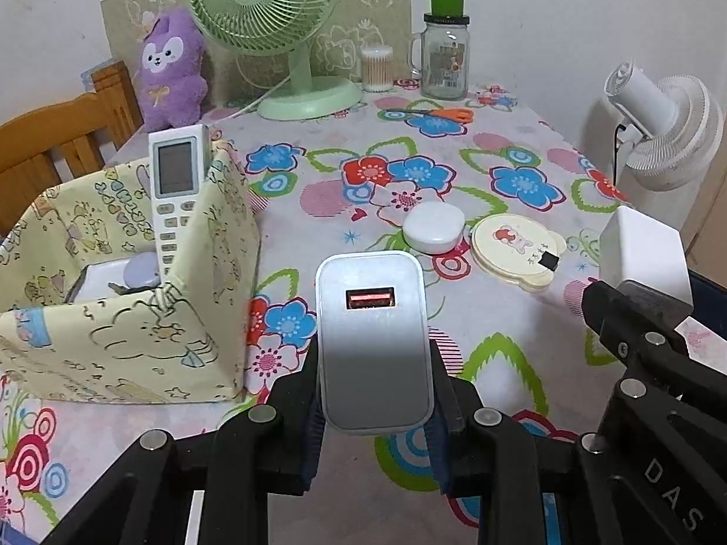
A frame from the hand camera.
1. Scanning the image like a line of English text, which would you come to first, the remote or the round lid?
the remote
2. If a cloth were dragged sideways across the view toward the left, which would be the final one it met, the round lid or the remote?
the remote
